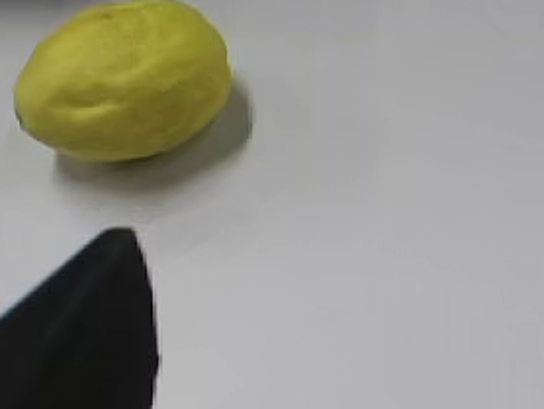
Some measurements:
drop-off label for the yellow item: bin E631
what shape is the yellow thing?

it's a rounded oval, a bit like an egg.

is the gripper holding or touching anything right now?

no, the gripper isn't holding or touching anything that can be seen.

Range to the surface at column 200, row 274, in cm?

About 38.6 centimetres

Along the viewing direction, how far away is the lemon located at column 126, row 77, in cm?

About 36.8 centimetres

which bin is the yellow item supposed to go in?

it should go in bin E631.

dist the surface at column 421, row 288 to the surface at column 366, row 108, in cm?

About 9.1 centimetres

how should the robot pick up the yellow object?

grip gently around the middle

